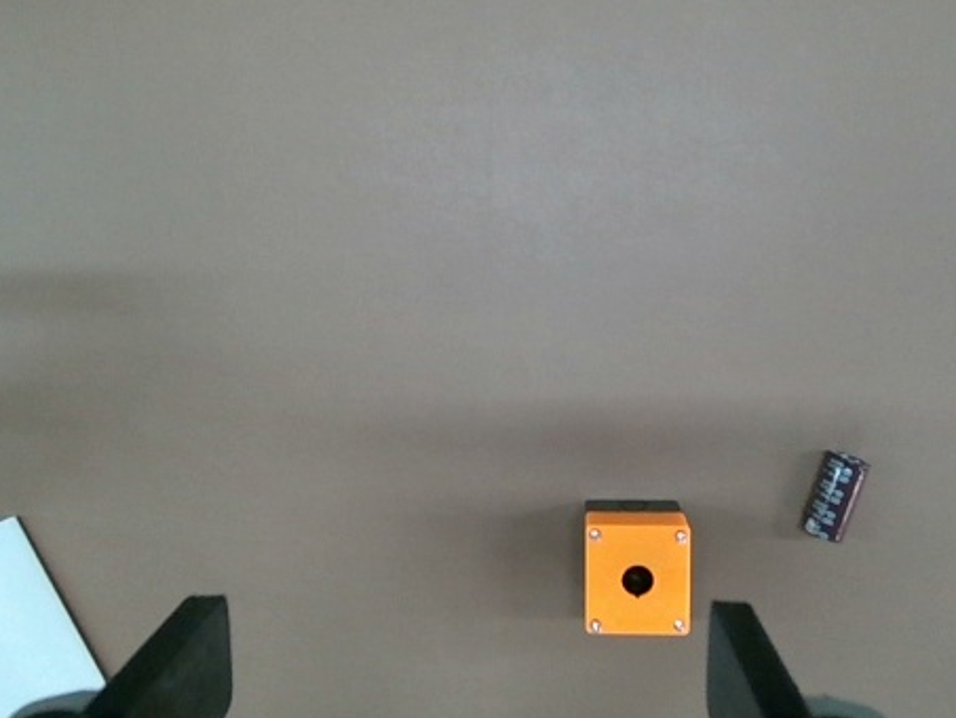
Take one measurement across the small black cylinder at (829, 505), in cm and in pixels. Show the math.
Real span ≈ 6.3 cm
Opposite edges: (819, 536), (848, 455)
Span in the image = √((848 − 819)² + (536 − 455)²) = 86 px
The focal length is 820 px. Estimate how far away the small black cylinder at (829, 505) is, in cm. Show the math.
Depth = focal length × real span / span in the image = 820 × 6.3 / 86 = 60.1 cm
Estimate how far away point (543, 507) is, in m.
0.627
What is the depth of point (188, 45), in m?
0.616
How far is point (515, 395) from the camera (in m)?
0.622
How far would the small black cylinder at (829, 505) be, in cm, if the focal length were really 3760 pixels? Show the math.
Depth = focal length × real span / span in the image = 3760 × 6.3 / 86 = 275.4 cm
